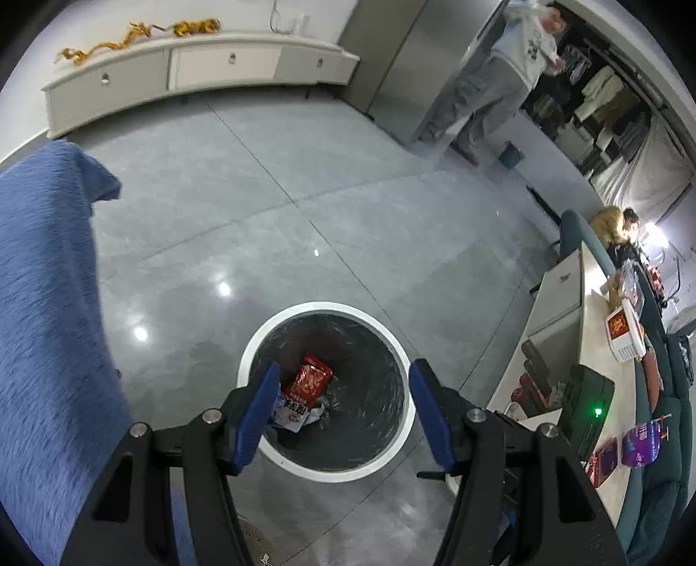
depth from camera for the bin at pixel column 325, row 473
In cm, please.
26.5 centimetres
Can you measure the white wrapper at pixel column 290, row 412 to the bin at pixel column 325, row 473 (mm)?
190 millimetres
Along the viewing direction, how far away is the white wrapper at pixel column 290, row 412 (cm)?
44.0 centimetres
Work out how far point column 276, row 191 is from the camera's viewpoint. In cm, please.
83.8 centimetres
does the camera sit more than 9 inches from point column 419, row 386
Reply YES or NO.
NO
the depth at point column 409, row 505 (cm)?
48.6 centimetres
